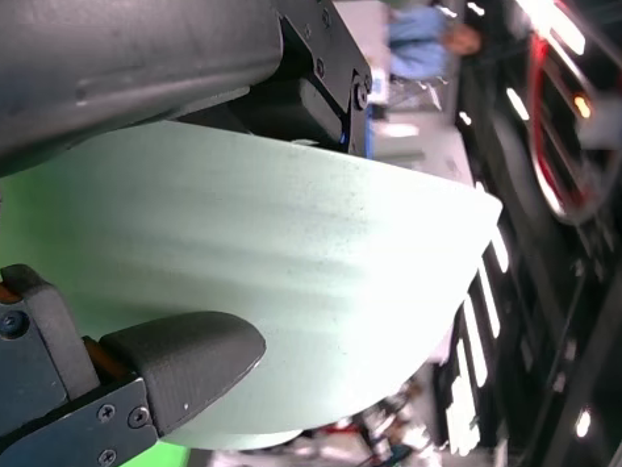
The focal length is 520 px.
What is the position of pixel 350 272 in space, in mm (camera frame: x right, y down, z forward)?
(8, 8, 102)

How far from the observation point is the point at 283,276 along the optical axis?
0.099m

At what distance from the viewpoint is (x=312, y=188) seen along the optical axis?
9.0 cm

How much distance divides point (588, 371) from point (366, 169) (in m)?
5.054

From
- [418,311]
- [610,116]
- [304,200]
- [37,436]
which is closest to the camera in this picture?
[37,436]

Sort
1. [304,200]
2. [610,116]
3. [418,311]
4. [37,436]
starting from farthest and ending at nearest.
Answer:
[610,116], [418,311], [304,200], [37,436]

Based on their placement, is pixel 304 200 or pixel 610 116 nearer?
pixel 304 200

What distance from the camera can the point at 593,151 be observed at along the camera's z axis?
14.158 ft

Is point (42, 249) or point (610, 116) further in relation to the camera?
point (610, 116)

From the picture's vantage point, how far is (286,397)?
117mm

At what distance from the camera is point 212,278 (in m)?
0.098

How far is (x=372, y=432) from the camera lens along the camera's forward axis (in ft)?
9.517

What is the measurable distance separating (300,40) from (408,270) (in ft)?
0.166

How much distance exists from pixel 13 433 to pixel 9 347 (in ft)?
0.038

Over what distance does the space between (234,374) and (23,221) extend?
5.0cm

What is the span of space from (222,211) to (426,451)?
9.075ft

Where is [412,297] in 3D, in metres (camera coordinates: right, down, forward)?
(0.022, 0.014, 0.114)

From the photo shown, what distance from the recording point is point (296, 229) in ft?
0.307

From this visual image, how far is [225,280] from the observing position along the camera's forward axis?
0.098 metres

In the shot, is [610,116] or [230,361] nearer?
[230,361]

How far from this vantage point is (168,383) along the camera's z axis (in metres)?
0.082

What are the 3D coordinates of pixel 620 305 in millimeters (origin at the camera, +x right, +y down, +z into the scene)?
(2372, 555, 4032)
